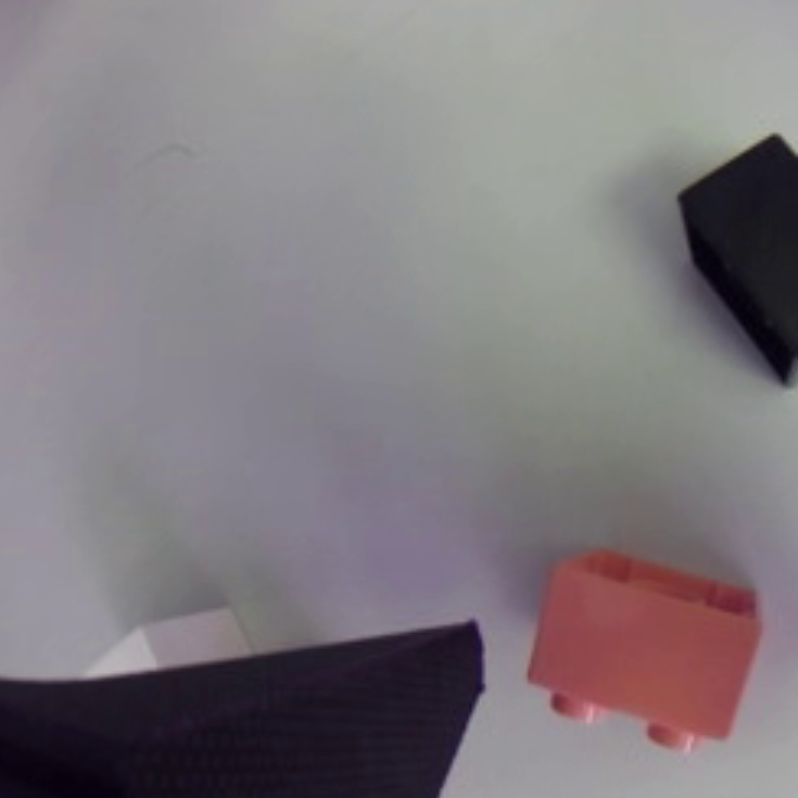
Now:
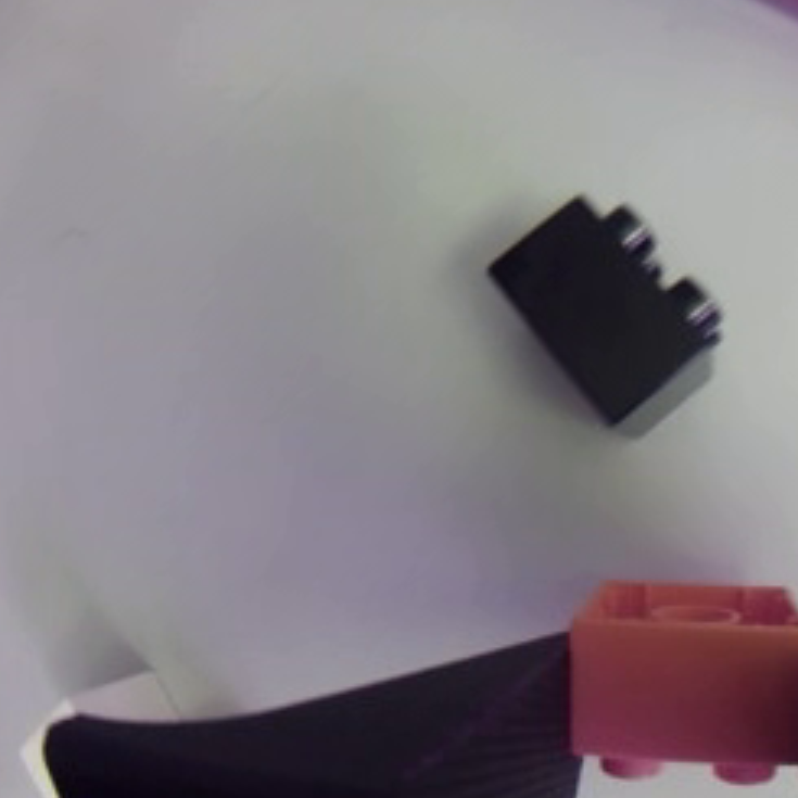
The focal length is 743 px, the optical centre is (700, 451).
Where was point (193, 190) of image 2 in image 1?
[318, 115]
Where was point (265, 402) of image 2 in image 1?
[389, 330]
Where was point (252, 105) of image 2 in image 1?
[387, 36]
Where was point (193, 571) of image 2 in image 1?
[289, 503]
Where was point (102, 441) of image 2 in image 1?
[195, 363]
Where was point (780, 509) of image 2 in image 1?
out of view
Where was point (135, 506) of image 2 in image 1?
[227, 432]
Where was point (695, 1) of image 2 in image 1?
out of view
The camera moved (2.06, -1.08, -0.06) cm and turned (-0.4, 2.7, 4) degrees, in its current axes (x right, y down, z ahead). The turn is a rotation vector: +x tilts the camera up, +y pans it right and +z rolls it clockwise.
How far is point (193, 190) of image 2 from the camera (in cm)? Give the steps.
Same point in image 1: (318, 115)
Lens distortion: too large to triangulate
Estimated depth ≈ 14.2 cm
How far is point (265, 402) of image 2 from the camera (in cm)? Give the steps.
Same point in image 1: (389, 330)
Lens distortion: too large to triangulate
Estimated depth ≈ 13.8 cm
